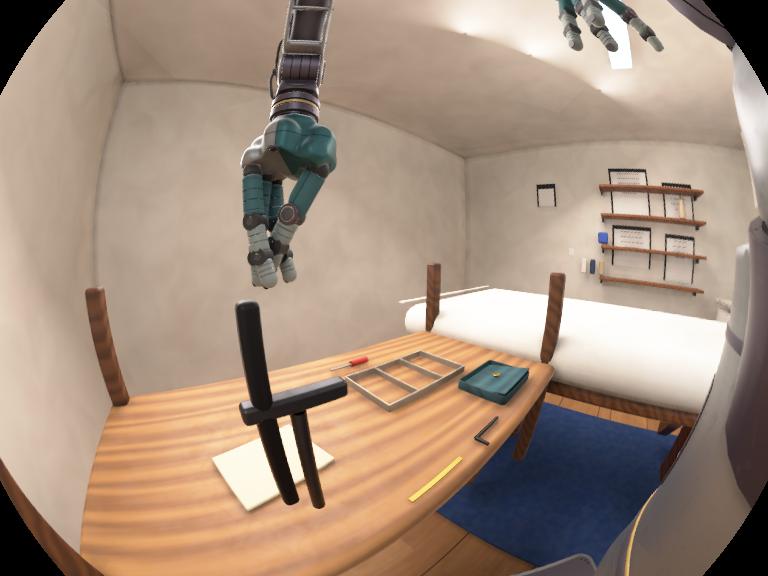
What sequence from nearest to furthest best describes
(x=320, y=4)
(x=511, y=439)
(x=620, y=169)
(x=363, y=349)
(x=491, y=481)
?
(x=320, y=4) → (x=363, y=349) → (x=491, y=481) → (x=511, y=439) → (x=620, y=169)

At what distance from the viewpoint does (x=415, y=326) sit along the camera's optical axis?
116.4 centimetres

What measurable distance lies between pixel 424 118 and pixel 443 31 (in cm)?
143.0

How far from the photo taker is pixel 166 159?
134.5 centimetres

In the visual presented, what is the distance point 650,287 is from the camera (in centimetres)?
190.8

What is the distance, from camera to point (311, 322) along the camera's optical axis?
7.938 feet

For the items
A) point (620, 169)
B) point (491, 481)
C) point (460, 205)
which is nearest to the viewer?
point (491, 481)

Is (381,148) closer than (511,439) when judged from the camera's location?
No

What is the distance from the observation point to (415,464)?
36.5 cm

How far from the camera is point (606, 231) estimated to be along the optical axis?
2.313 m

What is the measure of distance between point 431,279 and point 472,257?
3.140 metres

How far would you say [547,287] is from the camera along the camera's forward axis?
3036 mm

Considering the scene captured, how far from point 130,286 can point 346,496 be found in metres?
2.158

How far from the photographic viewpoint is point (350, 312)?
2707mm

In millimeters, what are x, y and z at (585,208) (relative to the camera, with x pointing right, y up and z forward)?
(2565, 1012, 2488)

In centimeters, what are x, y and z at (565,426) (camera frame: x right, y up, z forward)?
(128.6, -98.2, 133.2)

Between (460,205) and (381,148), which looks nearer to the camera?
(381,148)

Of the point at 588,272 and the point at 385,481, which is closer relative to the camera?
the point at 385,481

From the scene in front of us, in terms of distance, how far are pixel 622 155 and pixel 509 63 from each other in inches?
81.09

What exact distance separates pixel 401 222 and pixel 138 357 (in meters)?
3.064

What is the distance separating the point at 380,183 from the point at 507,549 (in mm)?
3191

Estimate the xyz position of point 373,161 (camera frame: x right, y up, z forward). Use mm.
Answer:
(-117, 1415, 2661)

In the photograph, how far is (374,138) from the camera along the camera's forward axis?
8.609 ft
